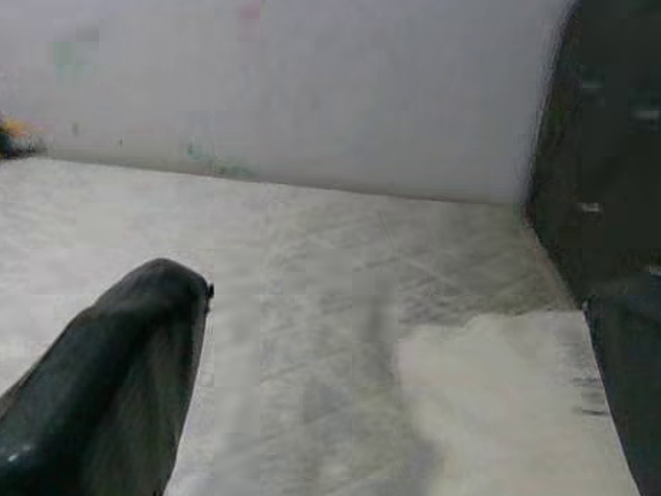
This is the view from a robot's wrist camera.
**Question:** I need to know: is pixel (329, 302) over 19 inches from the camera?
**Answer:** Yes.

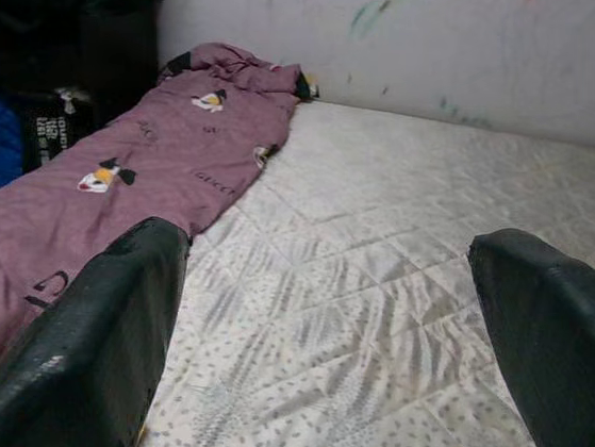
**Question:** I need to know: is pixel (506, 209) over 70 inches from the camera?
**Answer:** No.

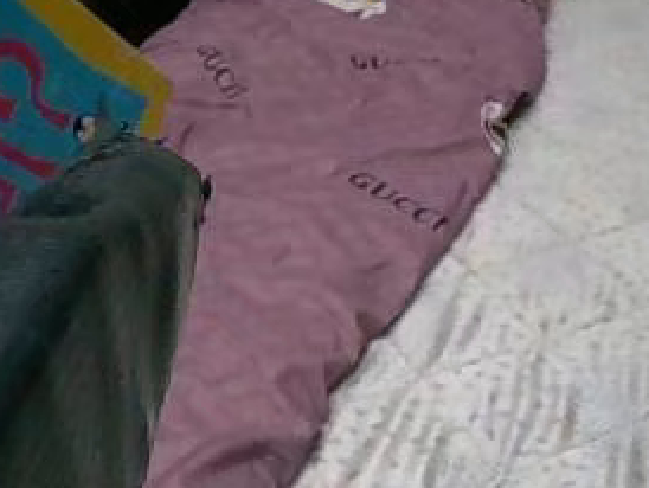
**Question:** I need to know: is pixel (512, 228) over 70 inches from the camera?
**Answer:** No.

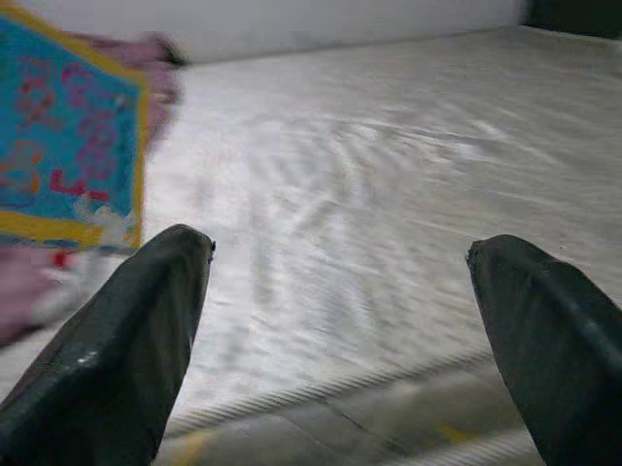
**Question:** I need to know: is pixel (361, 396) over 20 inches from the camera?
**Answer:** No.

